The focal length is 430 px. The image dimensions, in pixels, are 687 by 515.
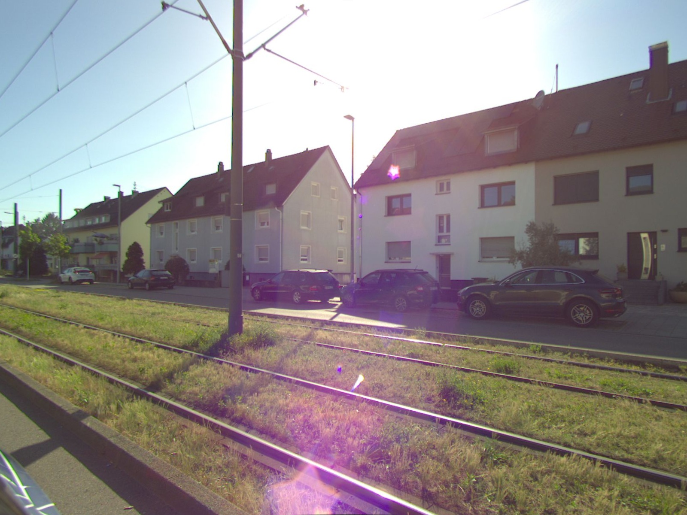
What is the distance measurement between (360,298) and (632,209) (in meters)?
12.6

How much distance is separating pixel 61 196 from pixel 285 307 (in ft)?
144

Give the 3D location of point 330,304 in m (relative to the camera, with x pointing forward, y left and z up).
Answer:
(19.02, 0.57, -2.01)

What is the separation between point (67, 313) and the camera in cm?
1340

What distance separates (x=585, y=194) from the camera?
1971cm

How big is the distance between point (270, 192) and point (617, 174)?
25262mm

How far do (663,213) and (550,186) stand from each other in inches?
186

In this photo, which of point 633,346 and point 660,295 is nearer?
point 633,346

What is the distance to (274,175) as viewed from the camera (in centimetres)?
3906

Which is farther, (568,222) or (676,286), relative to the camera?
(568,222)

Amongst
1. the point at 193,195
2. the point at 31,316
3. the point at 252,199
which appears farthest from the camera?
the point at 193,195

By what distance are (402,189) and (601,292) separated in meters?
16.4

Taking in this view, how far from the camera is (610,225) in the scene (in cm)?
1887

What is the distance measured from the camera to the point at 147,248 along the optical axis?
5591 centimetres

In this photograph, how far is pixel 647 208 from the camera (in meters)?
18.0

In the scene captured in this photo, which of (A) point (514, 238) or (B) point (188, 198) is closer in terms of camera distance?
(A) point (514, 238)

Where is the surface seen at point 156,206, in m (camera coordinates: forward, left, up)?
(56.99, 24.73, 6.58)

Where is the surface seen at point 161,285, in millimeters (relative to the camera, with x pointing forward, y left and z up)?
(27917, 11758, -1735)

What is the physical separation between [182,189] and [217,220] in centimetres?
1422

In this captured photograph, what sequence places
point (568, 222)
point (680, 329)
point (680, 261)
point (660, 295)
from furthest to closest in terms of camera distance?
point (568, 222) → point (680, 261) → point (660, 295) → point (680, 329)

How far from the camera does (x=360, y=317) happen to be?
44.9 ft

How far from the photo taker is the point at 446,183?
24.8 meters

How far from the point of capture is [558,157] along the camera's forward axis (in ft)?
66.5
